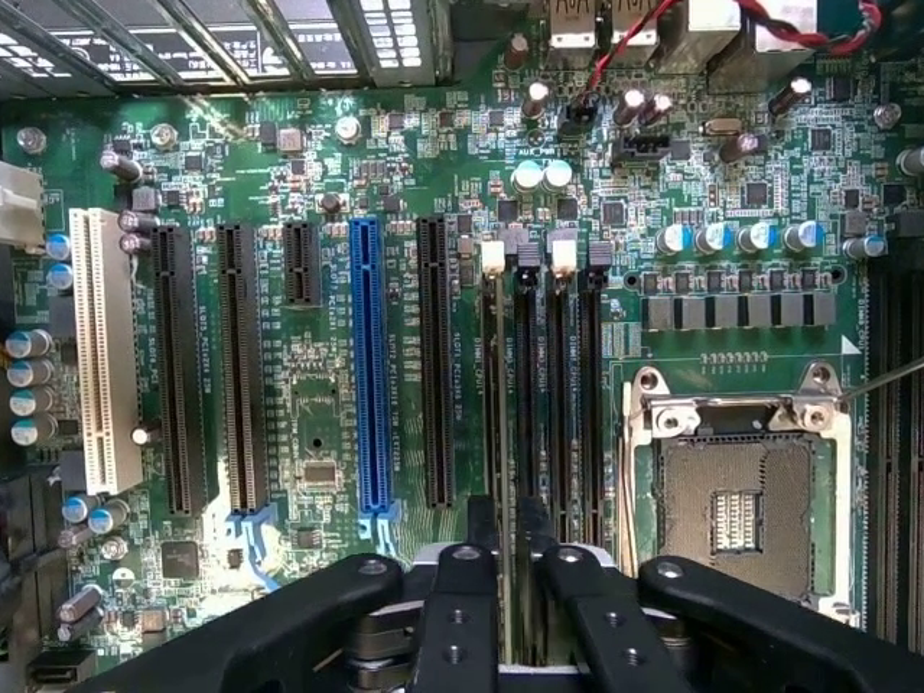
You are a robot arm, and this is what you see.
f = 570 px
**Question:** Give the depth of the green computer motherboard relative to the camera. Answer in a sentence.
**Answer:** It's 6.4in away.

